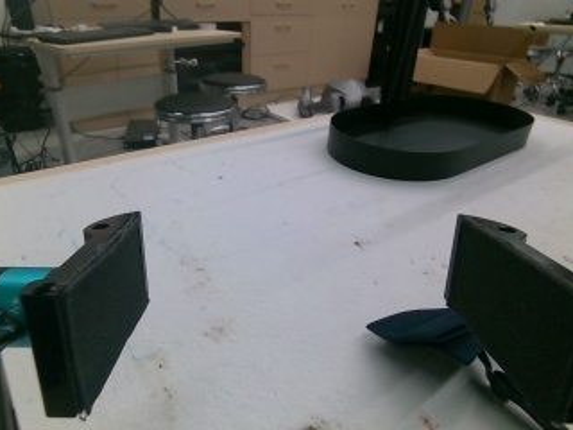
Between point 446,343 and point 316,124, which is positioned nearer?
point 446,343

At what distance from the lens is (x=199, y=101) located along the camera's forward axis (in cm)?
149.9

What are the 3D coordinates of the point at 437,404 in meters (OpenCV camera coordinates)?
(0.068, 0.086, 0.180)

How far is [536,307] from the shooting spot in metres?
0.077

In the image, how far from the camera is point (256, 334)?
0.208 m

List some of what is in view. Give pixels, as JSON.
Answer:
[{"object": "bow tie", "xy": [425, 328]}]

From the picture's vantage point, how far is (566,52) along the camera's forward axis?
365.6cm

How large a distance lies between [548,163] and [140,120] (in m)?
2.417

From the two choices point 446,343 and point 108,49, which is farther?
point 108,49

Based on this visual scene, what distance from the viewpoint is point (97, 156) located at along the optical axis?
2.023 m

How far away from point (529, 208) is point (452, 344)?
0.780 ft

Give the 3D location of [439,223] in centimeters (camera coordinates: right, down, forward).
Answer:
(12.3, 0.7, 32.3)

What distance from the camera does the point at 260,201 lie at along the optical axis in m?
0.337

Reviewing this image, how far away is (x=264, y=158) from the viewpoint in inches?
16.71

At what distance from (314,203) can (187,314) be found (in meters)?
0.161

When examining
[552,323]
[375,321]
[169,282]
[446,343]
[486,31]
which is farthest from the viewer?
[486,31]

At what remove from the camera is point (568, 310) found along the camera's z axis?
7.0 cm

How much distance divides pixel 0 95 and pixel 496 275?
2695 millimetres
